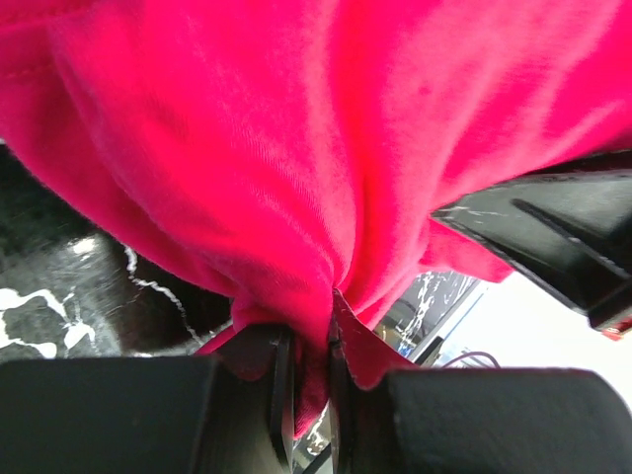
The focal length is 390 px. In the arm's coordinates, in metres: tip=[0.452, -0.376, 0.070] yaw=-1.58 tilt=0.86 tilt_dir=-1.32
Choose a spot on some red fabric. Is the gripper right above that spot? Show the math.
Red fabric: pixel (271, 147)
Where the gripper would land: (232, 237)
Offset right in the picture ≈ -0.019 m (as if seen from straight overhead; perspective puts the point's pixel right of the landing spot)
Offset up in the picture ≈ 0.066 m
Picture right, in the arm's axes = (cos(yaw), sin(yaw)) = (cos(-1.58), sin(-1.58)) = (-0.009, -1.000)
Picture up, in the arm's axes = (-sin(yaw), cos(yaw)) = (1.000, -0.009)
Move = offset right × picture right + offset up × picture up = -0.019 × (-0.009, -1.000) + 0.066 × (1.000, -0.009) = (0.066, 0.018) m
New position = tip + move = (0.452, -0.376) + (0.066, 0.018) = (0.518, -0.358) m
Distance to move = √(0.066² + 0.018²) = 0.068 m
Lined up (within 0.02 m)? 0.068 ≥ 0.02, so no
